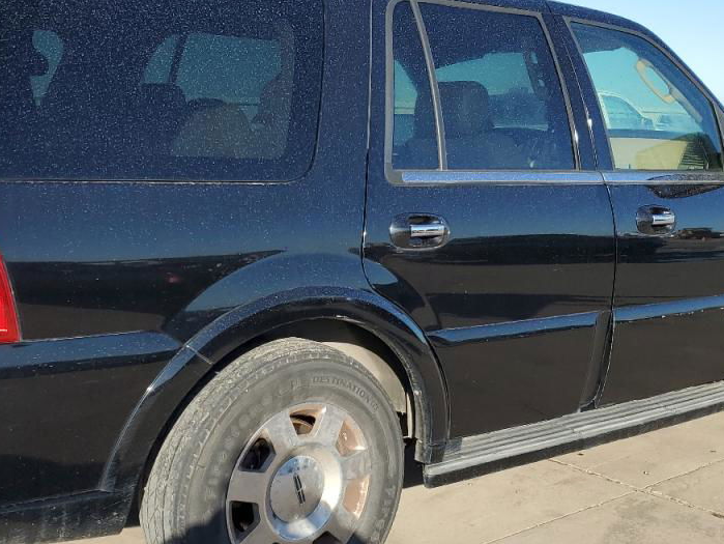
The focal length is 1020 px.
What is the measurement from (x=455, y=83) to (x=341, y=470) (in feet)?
4.31

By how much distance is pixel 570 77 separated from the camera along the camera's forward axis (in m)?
3.68

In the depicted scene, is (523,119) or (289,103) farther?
(523,119)

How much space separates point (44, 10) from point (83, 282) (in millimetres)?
677

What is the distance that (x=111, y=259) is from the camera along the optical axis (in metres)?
2.47

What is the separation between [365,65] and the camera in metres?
3.10

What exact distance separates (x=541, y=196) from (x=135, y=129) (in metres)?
1.45

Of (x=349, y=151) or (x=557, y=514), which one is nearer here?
(x=349, y=151)

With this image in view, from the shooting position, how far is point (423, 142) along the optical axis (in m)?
3.20

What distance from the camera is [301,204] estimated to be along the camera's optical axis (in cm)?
284

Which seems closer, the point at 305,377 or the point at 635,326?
the point at 305,377

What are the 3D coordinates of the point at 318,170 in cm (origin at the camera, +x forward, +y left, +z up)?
(290, 12, 29)

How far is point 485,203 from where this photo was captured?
325 centimetres

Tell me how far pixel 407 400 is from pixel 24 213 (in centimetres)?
139

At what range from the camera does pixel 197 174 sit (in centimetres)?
266

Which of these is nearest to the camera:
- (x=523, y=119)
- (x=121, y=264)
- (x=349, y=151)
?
(x=121, y=264)

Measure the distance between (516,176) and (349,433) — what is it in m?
1.04

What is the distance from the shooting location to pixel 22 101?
2.41 metres

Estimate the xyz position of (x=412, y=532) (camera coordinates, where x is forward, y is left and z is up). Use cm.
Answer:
(363, -18, -92)

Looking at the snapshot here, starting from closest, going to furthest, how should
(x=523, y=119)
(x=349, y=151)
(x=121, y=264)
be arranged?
(x=121, y=264), (x=349, y=151), (x=523, y=119)

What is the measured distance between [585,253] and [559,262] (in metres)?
0.14

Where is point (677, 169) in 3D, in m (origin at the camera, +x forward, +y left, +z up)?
(3.99, -1.23, 0.40)

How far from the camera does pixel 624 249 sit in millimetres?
3639
